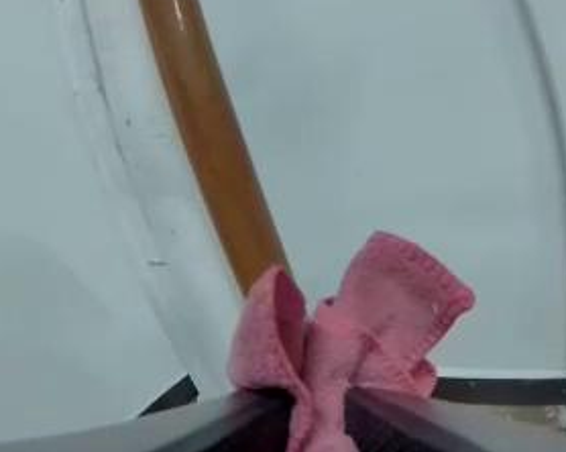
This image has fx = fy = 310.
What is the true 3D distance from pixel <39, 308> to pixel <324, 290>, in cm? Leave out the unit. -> 68.7
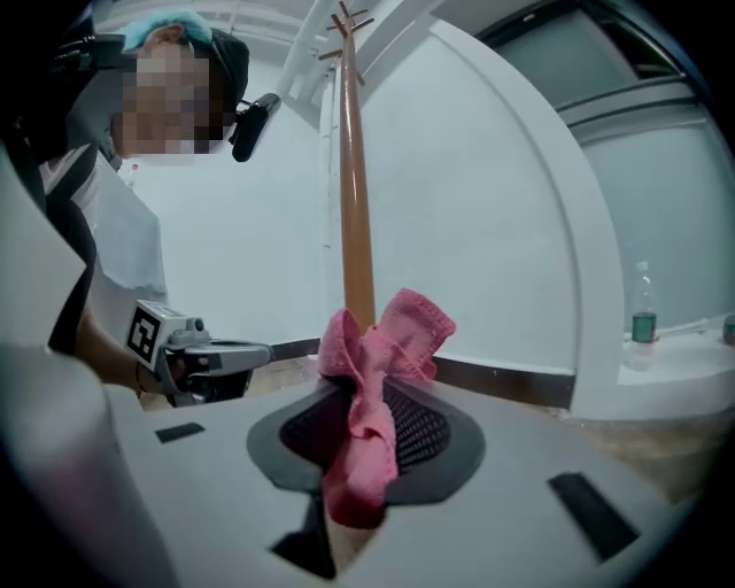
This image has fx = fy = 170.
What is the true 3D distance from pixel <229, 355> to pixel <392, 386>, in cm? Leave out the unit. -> 18.5
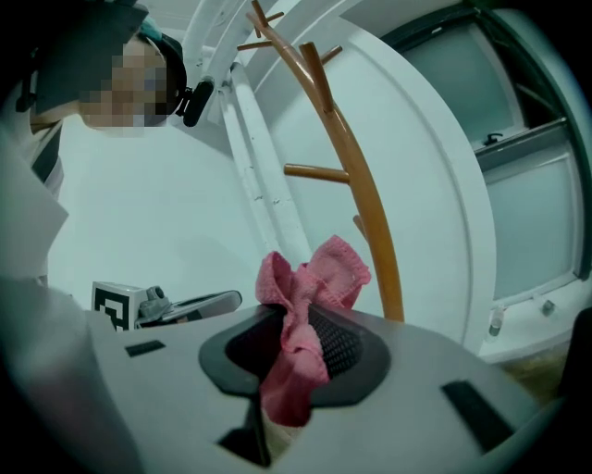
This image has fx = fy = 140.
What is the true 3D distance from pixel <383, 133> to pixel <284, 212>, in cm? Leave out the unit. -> 46.3
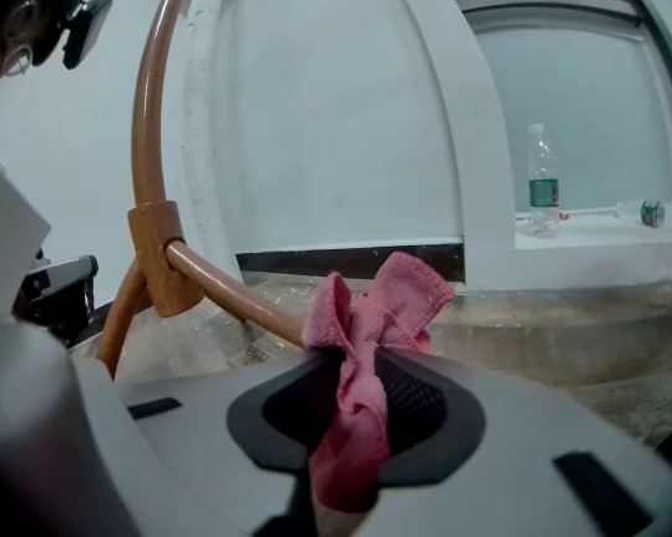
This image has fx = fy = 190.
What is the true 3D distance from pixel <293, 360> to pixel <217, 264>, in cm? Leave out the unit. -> 51.3
